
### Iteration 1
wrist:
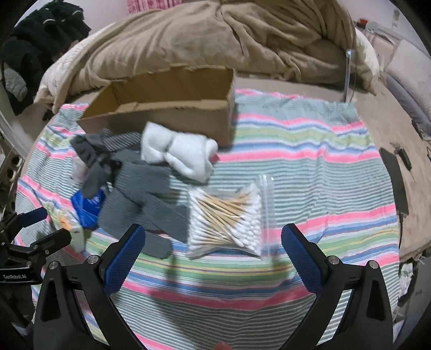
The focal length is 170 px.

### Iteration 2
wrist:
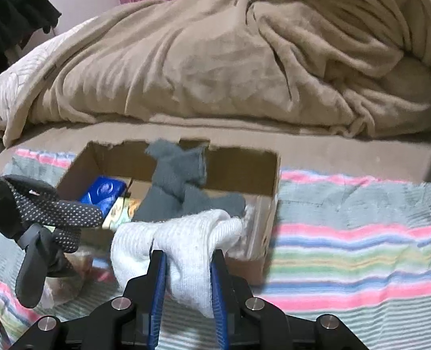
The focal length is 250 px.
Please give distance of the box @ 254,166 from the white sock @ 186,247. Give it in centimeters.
approx. 16.6 cm
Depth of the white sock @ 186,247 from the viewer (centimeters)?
approx. 11.6 cm
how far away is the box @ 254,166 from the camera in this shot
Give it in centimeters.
approx. 26.6 cm
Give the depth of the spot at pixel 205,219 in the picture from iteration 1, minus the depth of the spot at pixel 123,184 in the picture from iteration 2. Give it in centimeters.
-15.5 cm
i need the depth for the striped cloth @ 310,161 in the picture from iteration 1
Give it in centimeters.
approx. 18.7 cm
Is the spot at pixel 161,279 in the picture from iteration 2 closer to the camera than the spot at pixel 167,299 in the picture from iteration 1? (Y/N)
Y
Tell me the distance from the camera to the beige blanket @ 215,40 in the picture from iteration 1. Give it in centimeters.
approx. 32.3 cm
